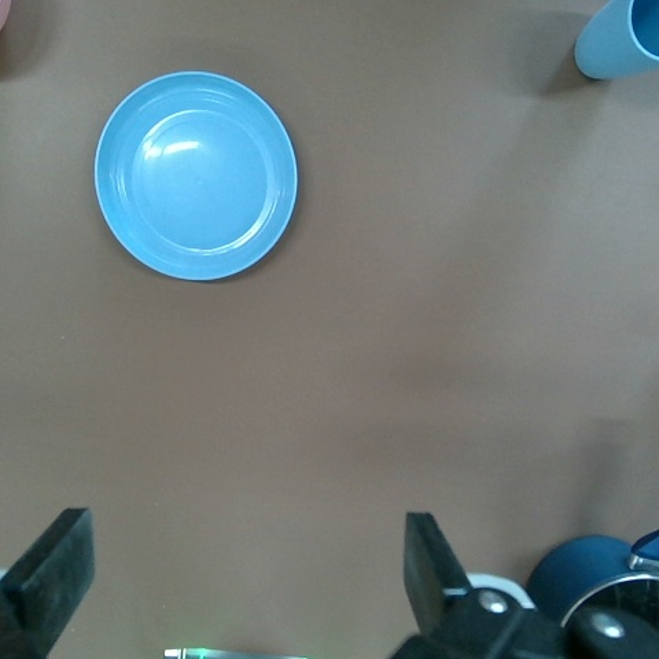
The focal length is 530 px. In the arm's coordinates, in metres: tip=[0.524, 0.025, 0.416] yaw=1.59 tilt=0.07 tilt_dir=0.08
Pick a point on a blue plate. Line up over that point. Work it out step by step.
Blue plate: at (195, 157)
Going straight down, the gripper lands at: (273, 317)
Gap right in the picture ≈ -0.077 m
Gap up in the picture ≈ 0.166 m
Picture right, in the arm's axes = (cos(yaw), sin(yaw)) = (cos(1.59), sin(1.59)) = (-0.019, 1.000)
Picture up, in the arm's axes = (-sin(yaw), cos(yaw)) = (-1.000, -0.019)
Move = gap right · picture right + gap up · picture up = -0.077 · (-0.019, 1.000) + 0.166 · (-1.000, -0.019) = (-0.165, -0.080) m
New position = tip + move = (0.524, 0.025) + (-0.165, -0.080) = (0.359, -0.055) m
Distance to move = √((-0.165)² + (-0.080)²) = 0.183 m
Lined up already (within 0.02 m)? 0.183 ≥ 0.02, so no
